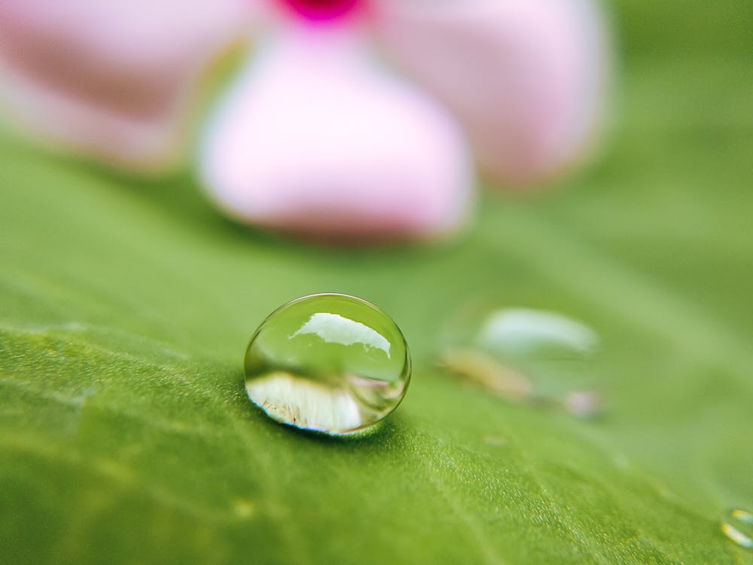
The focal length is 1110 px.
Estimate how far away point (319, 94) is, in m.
0.054
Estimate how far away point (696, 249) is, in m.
0.064
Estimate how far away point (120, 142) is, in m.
0.056
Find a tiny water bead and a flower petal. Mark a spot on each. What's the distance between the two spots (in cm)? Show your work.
Tiny water bead: pixel (327, 364), depth ≈ 3.5 cm
Flower petal: pixel (334, 146), depth ≈ 5.2 cm
Difference across the image ≈ 0.9 cm
Depth difference = 5.2 − 3.5 = 1.7 cm
Distance = √(difference across the image² + depth difference²) = √(0.9² + 1.7²) = 1.9 cm
